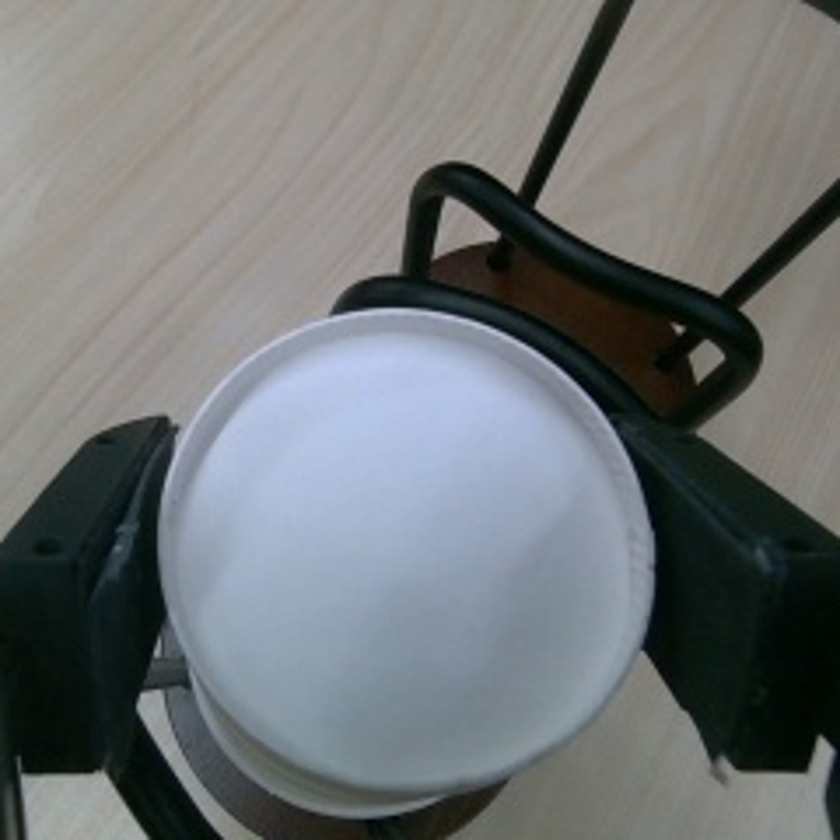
<question>is the white paper cup thinner than 2cm across
Yes or no?</question>
<answer>no</answer>
